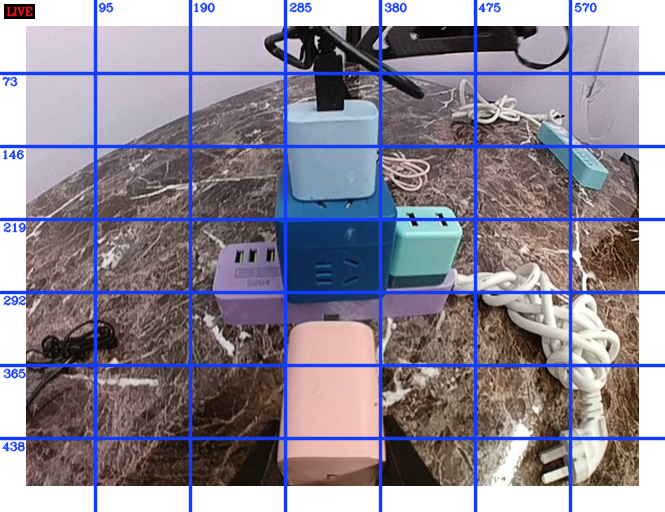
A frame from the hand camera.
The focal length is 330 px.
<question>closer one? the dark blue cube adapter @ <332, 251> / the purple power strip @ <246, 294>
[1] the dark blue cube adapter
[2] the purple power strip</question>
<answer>[1]</answer>
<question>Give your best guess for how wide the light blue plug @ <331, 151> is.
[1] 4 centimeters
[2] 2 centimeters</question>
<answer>[1]</answer>
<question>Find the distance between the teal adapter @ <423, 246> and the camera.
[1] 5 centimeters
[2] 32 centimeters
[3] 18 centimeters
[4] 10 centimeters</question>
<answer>[3]</answer>
